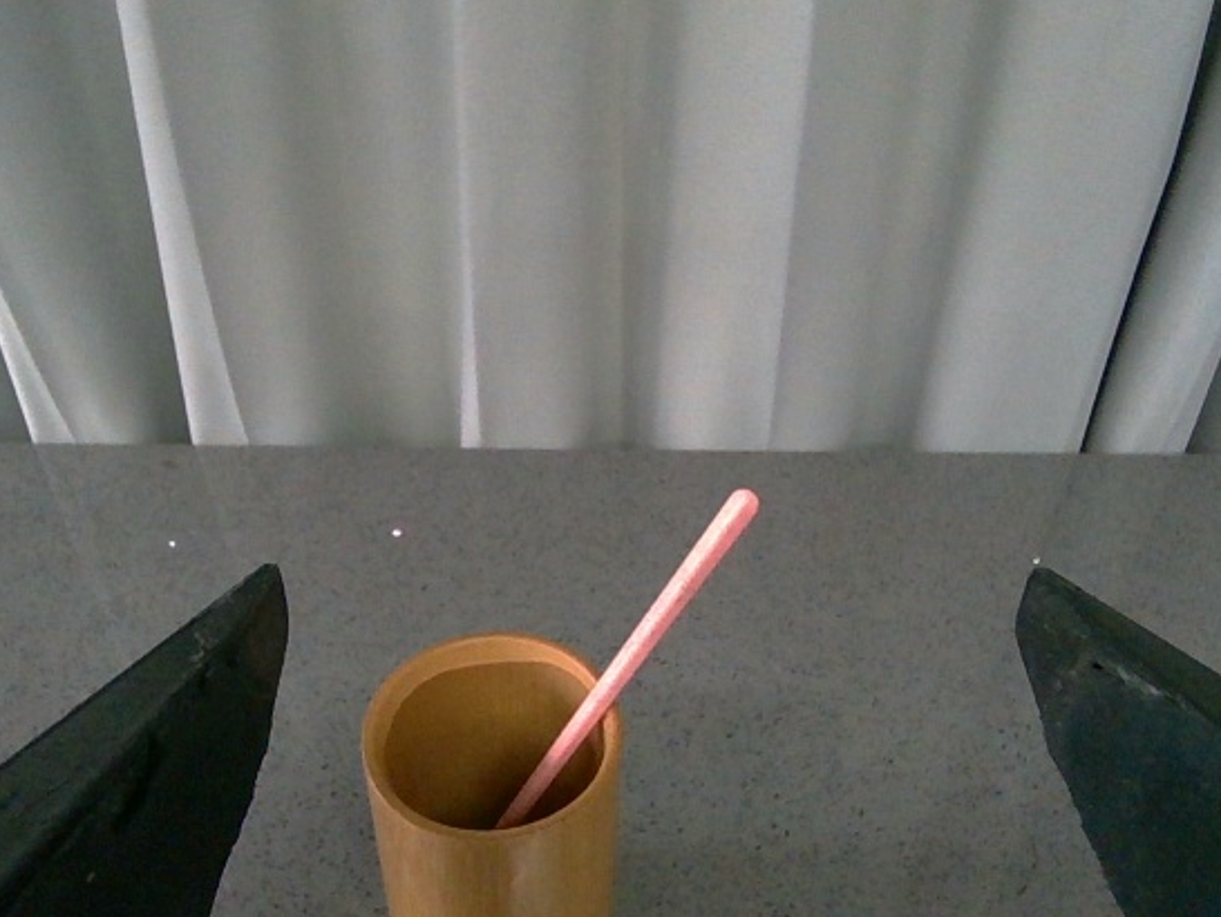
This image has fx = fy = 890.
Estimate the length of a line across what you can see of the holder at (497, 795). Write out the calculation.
Real size ≈ 7.7 cm
Edges: (365, 774), (618, 774)
Size in the image = 618 - 365 = 253 px
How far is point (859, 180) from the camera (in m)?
0.555
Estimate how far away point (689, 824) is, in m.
0.397
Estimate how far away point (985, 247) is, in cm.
58.3
